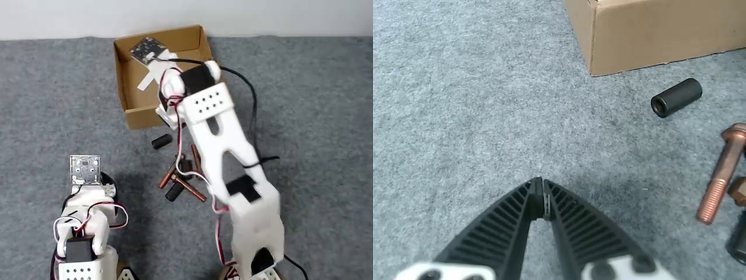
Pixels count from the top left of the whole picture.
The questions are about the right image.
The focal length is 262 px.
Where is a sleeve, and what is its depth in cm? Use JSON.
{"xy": [676, 96], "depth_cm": 19.5}
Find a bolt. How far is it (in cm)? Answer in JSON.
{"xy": [722, 175], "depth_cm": 17.1}
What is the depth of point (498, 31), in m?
0.262
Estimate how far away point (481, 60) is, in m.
0.244
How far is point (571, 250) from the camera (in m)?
0.085
